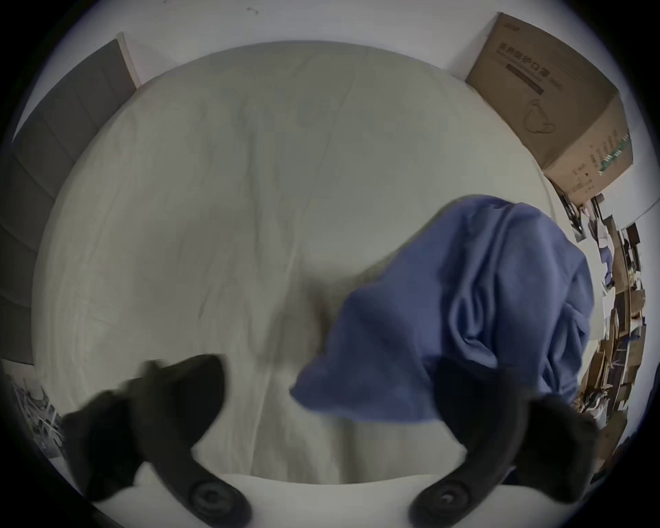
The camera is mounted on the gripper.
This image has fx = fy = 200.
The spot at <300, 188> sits 142 mm from the camera.
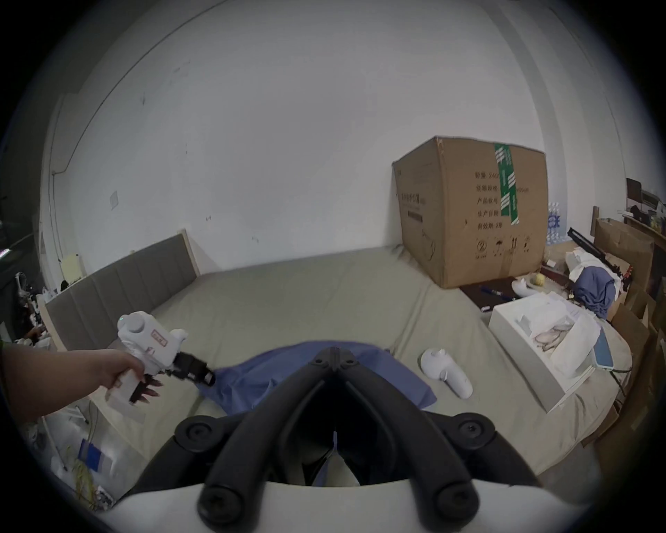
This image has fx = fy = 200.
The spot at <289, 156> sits 1029 mm from the camera.
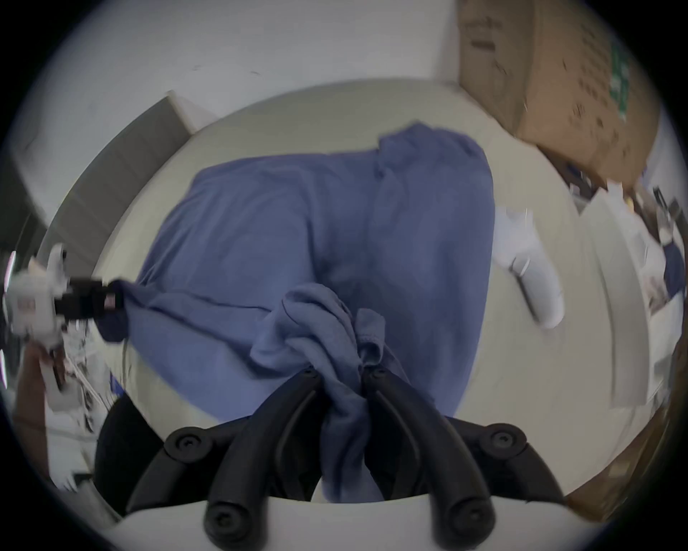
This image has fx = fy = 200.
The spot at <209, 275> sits 212 mm from the camera.
